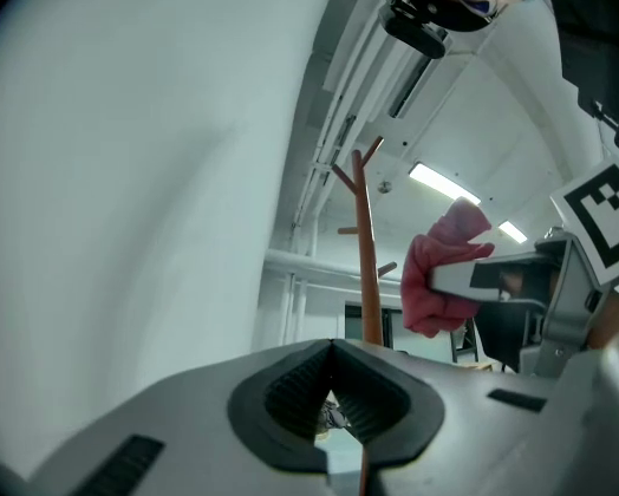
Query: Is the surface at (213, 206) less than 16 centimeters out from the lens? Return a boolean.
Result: false
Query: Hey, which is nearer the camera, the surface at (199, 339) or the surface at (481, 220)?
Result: surface at (481, 220)
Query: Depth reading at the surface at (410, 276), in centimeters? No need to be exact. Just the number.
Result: 15
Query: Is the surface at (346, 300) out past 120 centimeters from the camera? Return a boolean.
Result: true
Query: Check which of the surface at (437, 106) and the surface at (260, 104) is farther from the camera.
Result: surface at (437, 106)
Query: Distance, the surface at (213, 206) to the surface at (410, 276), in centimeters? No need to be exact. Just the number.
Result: 37
